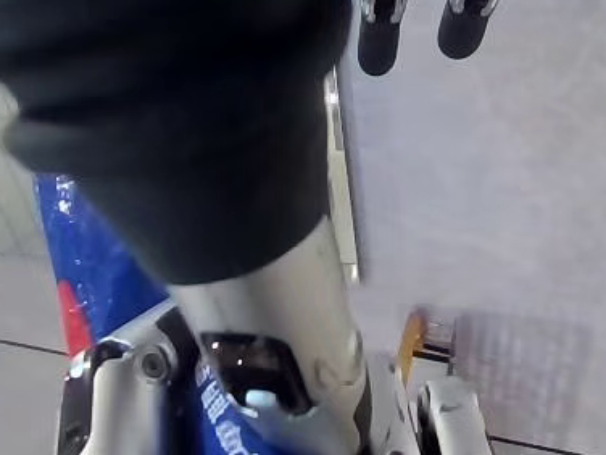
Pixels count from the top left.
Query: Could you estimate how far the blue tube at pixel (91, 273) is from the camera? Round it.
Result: About 16 cm
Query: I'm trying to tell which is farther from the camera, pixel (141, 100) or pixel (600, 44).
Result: Pixel (600, 44)
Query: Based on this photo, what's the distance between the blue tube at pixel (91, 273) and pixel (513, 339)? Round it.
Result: About 47 cm
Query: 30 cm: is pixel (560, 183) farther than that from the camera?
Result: Yes
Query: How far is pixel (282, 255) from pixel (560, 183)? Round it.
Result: About 41 cm
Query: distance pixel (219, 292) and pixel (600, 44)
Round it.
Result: About 39 cm
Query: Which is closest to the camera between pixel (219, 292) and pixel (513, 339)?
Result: Pixel (219, 292)
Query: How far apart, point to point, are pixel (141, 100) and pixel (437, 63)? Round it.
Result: About 38 cm
